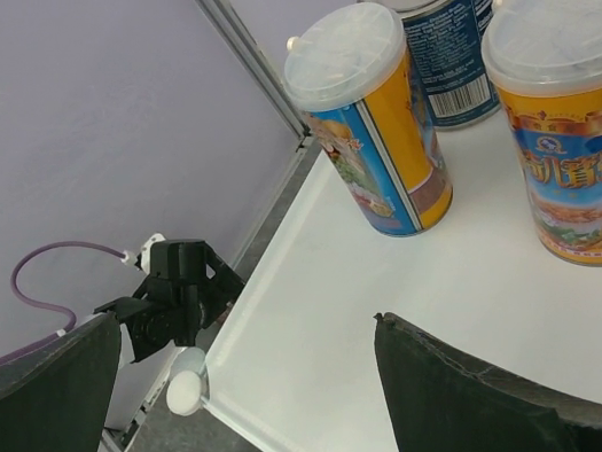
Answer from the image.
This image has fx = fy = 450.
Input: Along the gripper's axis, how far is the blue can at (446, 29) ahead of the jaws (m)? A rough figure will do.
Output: 0.20 m
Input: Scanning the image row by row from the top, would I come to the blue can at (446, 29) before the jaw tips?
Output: yes
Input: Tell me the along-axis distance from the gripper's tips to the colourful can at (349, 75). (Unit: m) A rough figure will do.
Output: 0.13 m
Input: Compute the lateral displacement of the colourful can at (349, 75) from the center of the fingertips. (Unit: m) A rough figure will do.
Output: right by 0.05 m
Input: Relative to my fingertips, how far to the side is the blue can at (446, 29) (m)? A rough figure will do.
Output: right by 0.12 m
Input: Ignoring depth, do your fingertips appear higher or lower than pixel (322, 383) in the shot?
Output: higher
